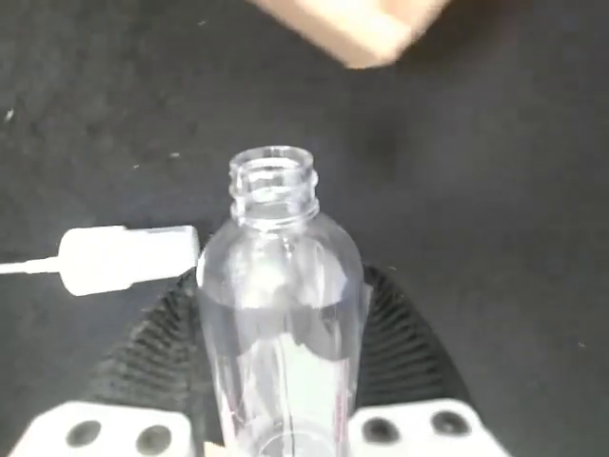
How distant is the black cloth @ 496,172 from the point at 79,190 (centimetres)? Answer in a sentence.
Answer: I get 14.8 centimetres.
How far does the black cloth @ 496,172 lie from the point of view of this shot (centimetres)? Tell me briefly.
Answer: Estimated at 15.5 centimetres.
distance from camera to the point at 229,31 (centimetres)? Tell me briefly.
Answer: About 14.0 centimetres from the camera.
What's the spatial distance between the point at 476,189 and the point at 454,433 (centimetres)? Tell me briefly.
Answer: About 10.0 centimetres, straight-line.
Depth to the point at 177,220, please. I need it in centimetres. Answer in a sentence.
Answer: The point at 177,220 sits about 15.7 centimetres away.
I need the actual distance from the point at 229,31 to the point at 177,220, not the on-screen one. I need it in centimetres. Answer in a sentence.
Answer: That's roughly 6.7 centimetres.
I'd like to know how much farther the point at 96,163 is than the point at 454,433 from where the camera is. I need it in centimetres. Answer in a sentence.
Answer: That's about 7.2 centimetres.
